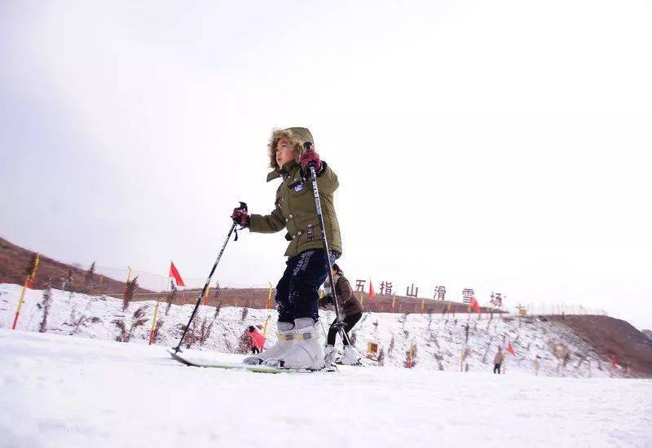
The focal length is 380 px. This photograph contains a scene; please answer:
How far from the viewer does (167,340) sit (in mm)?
11383

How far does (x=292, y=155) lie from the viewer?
3574mm

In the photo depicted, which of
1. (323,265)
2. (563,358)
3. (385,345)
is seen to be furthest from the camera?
(563,358)

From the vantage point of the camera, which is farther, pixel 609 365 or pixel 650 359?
pixel 650 359

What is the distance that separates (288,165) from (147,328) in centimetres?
1021

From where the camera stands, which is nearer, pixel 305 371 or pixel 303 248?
pixel 305 371

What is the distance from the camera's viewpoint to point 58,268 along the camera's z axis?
52.0 feet

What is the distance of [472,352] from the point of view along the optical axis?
19.6 metres

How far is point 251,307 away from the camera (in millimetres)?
16875

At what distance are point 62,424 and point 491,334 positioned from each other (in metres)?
25.3

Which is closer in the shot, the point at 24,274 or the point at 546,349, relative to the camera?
the point at 24,274

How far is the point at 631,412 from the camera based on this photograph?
5.84ft

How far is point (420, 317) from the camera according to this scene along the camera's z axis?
22.7m

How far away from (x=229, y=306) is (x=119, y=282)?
17.2ft

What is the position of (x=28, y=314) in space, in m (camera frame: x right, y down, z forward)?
(-7.85, 2.39, 9.98)

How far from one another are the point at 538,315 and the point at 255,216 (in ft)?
113

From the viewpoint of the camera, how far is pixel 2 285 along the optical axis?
1116 centimetres

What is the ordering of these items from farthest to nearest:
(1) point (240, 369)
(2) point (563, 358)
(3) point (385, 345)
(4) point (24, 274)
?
(2) point (563, 358) > (3) point (385, 345) > (4) point (24, 274) > (1) point (240, 369)

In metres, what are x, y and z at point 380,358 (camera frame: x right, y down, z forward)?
(2.09, 5.20, 14.59)

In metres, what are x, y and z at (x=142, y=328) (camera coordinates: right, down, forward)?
(-5.57, 3.17, 11.48)

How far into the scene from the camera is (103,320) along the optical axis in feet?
36.9

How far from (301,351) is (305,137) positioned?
1.91 metres

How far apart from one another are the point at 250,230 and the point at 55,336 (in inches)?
75.1
